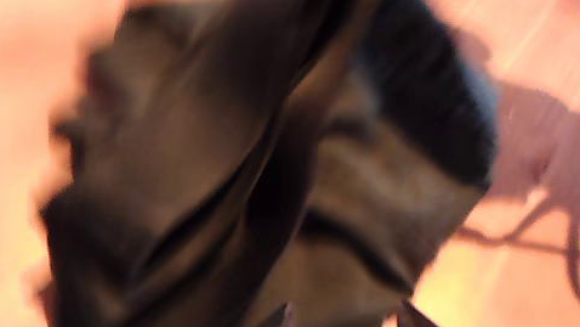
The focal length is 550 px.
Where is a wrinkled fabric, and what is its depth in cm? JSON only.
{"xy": [246, 210], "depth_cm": 20.1}
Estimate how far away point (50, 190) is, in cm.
20.3
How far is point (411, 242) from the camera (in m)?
0.233
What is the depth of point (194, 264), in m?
0.194
